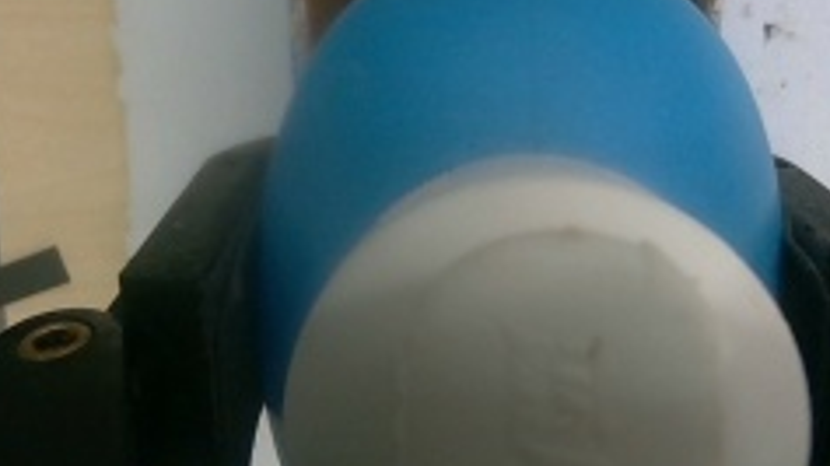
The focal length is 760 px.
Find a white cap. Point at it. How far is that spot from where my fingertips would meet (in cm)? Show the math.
Where the fingertips would meet: at (482, 191), depth ≈ 11.4 cm
White cap: at (548, 404), depth ≈ 5.9 cm
Ahead = object depth − fingertip depth = 5.9 − 11.4 = -5.5 cm
Right of the fingertips ≈ 0.0 cm
Down from the fingertips ≈ 1.3 cm
Straight-line distance = √(ahead² + right² + down²) = √((-5.5)² + 0.0² + 1.3²) = 5.7 cm
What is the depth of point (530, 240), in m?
0.060
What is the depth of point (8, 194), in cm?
40.3
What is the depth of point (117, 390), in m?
0.065
